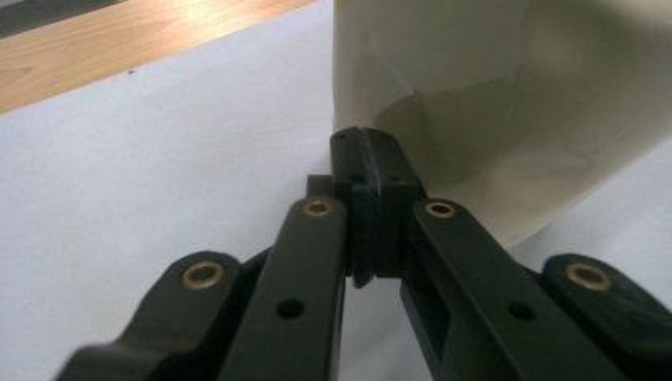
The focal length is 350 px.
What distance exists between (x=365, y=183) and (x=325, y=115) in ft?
0.288

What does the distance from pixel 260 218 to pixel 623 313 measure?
0.117m

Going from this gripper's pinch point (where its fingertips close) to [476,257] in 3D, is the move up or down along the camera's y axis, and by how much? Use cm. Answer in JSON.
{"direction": "down", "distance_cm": 1.8}

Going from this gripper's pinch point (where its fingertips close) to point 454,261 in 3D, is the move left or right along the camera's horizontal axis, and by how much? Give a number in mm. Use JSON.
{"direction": "right", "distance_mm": 18}

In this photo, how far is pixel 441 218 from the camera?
0.258ft

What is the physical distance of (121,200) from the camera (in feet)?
0.474

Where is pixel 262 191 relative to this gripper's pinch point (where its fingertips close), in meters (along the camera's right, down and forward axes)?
(-0.036, 0.005, 0.040)

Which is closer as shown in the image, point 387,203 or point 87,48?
point 387,203

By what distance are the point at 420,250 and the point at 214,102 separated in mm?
138

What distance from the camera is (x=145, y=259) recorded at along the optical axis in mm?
132

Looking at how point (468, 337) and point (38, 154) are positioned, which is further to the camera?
point (38, 154)

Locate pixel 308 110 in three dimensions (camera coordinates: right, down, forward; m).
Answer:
(-0.014, -0.040, 0.171)

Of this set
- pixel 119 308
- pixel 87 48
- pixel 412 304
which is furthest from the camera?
pixel 87 48

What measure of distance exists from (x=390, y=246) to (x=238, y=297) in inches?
1.72

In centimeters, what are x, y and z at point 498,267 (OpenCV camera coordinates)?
(3.0, 1.4, 6.3)

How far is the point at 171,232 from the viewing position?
13.8 centimetres

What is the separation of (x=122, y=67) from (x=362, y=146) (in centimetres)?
18.9

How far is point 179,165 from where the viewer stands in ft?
0.504

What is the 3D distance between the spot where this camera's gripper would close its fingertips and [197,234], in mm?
71

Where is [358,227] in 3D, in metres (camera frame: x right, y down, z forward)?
(0.006, 0.010, 0.091)

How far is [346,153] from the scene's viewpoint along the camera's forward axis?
104mm

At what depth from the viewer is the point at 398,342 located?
120 millimetres

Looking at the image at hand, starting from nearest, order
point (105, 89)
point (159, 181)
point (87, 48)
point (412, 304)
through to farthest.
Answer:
point (412, 304) → point (159, 181) → point (105, 89) → point (87, 48)

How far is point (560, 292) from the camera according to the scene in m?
0.061

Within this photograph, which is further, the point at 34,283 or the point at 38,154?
the point at 38,154

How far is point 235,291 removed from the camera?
62mm

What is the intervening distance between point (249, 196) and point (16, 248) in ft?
0.299
